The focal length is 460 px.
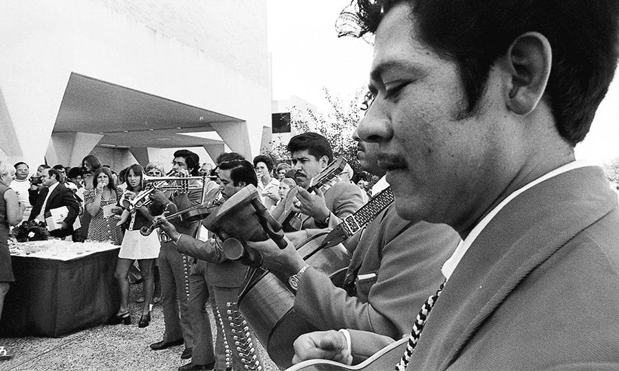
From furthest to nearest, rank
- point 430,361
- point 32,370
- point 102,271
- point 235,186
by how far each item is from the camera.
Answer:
point 102,271, point 32,370, point 235,186, point 430,361

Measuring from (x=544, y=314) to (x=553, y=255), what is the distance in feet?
0.26

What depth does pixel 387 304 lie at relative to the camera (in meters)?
1.50

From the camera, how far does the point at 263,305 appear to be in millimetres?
2102

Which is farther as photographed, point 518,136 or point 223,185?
point 223,185

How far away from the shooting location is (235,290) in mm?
3697

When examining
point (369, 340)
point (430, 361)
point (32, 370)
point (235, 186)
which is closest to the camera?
point (430, 361)

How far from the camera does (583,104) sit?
0.70 m

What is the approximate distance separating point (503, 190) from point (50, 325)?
5881 millimetres

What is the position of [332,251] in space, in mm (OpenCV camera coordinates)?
(113, 326, 2270)

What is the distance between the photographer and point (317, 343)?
4.13 ft

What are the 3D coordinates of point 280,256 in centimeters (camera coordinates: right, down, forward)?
(-11, 28, 181)

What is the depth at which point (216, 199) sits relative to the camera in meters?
4.48

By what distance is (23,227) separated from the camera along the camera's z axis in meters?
6.86

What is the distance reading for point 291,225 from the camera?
3861mm

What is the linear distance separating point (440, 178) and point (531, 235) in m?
0.15

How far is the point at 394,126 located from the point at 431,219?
17 cm

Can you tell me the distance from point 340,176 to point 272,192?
2352 mm

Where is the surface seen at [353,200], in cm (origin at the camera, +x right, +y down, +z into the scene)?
(37, 12, 387)

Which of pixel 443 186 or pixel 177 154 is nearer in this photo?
pixel 443 186

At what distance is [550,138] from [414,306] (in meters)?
0.88

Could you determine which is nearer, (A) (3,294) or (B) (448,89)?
(B) (448,89)

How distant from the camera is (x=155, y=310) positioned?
6602 millimetres
